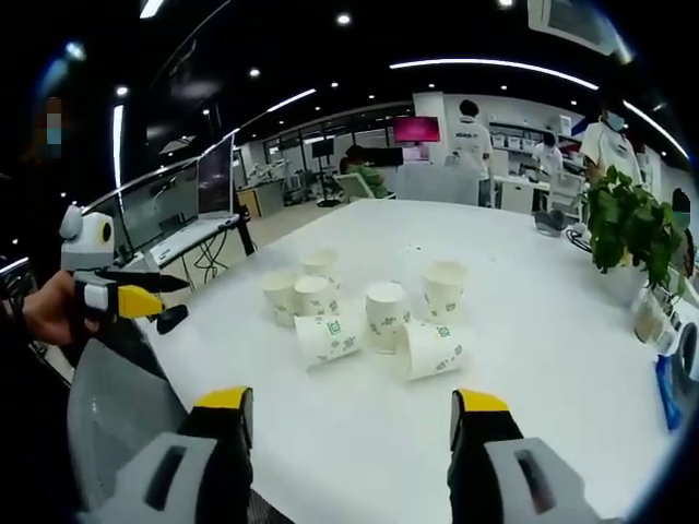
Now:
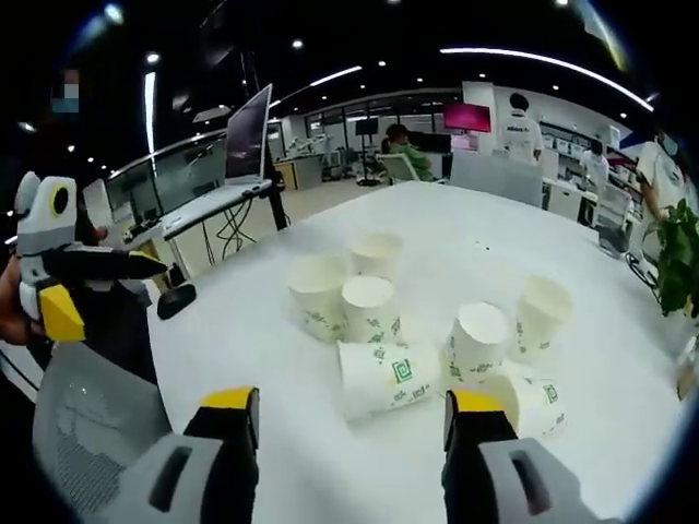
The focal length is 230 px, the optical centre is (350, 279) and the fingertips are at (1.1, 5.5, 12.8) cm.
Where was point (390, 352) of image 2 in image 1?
[326, 317]
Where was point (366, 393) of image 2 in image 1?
[313, 345]
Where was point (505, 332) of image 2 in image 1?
[402, 295]
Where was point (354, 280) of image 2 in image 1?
[302, 278]
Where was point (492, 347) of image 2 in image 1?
[391, 305]
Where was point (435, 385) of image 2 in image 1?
[362, 339]
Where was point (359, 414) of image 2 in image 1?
[311, 361]
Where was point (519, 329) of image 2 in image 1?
[426, 298]
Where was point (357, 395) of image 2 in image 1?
[308, 347]
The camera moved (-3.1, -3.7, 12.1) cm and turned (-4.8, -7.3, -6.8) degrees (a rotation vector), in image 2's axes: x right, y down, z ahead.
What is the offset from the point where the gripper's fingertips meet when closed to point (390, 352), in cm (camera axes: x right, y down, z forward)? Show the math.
In image 1: (326, 317)
Lens distortion: small
Corrected for the turn = (326, 317) rotated by (4.8, 7.3, 6.8) degrees = (352, 296)
Parallax in y = 296 - 352 = -56 px
Pixels from centre = 296 - 279 = 17 px
Depth = (focal length × move down - pixels from centre × move ahead) / parallax = (230 × (-3.7) - 17 × 12.1) / (-56) = (-851 - 205.7) / (-56) = -1056.7 / (-56) = 18.9 cm
Right of the camera ≈ 3.5 cm
Down from the camera ≈ 6.2 cm
From the fingertips = (right, down, depth) - fingertips = (3.5, 6.2, 18.9) - (1.1, 5.5, 12.8) = (2.4, 0.7, 6.1) cm
If I closed now, would that point be between the fingertips? no
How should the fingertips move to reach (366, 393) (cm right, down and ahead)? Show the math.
In image 1: (313, 345)
Lens distortion: too large to triangulate
Depth ≈ 16.4 cm
Right of the camera ≈ 1.3 cm
Down from the camera ≈ 8.9 cm
From the fingertips = (right, down, depth) - fingertips = (1.3, 8.9, 16.4) - (1.1, 5.5, 12.8) = (0.2, 3.4, 3.6) cm
If I closed now, would that point be between the fingertips? no
